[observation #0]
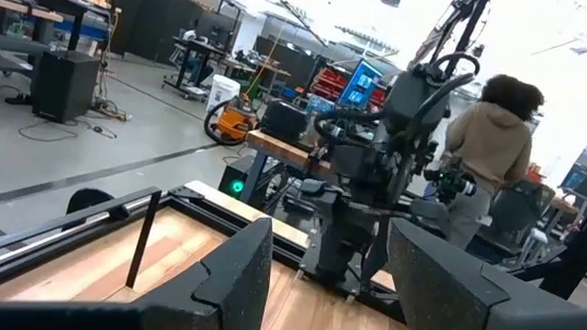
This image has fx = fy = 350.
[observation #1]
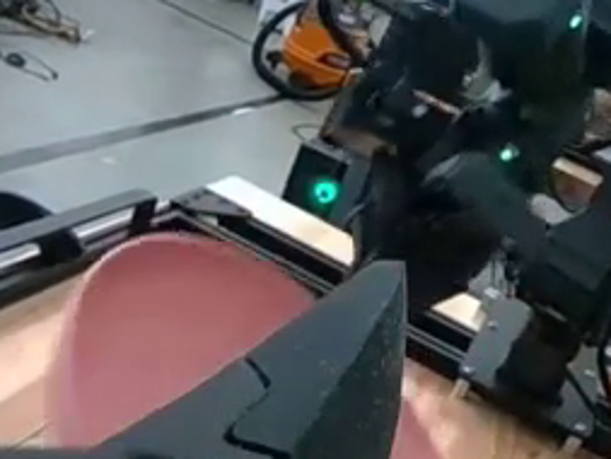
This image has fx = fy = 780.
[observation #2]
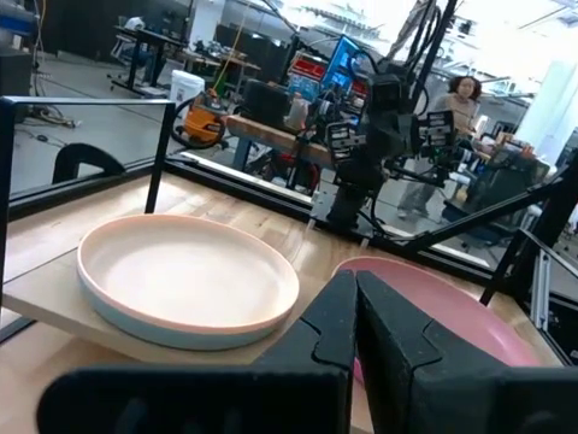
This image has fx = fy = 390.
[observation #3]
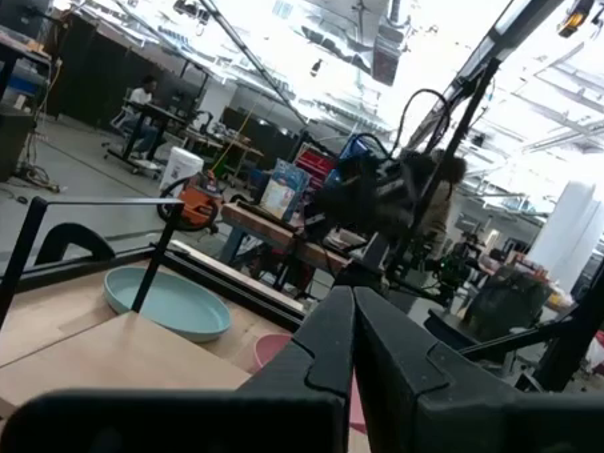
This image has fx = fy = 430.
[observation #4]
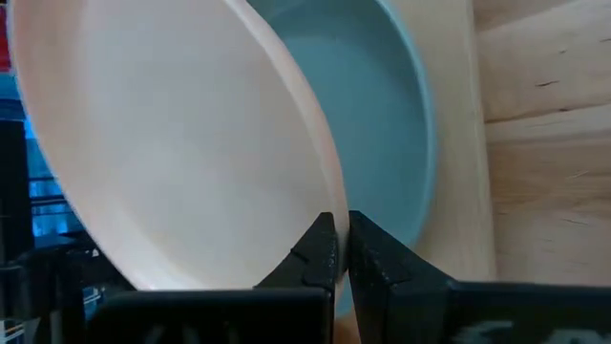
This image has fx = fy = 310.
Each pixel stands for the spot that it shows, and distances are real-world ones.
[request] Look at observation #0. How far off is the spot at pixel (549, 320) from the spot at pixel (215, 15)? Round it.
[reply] ~555 cm
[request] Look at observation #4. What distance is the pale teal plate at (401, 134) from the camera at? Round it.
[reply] About 15 cm from the camera.
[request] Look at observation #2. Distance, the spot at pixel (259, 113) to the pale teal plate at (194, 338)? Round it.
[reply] Around 170 cm, point to point.
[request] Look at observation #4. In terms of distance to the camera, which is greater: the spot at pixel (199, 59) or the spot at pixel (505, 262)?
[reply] That would be the spot at pixel (505, 262).
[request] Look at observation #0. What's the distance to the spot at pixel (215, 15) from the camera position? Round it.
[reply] I'd say 505 cm.
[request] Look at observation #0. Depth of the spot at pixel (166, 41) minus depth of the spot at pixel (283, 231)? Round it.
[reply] 443 cm more distance.
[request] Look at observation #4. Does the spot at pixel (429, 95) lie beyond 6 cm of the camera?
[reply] yes
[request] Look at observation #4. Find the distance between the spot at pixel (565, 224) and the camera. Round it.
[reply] 14 cm or so.
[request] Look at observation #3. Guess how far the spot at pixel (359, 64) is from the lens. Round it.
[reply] 477 cm or so.
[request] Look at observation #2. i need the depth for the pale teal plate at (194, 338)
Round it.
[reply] Around 28 cm.
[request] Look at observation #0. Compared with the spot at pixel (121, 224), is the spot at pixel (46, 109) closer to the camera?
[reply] no
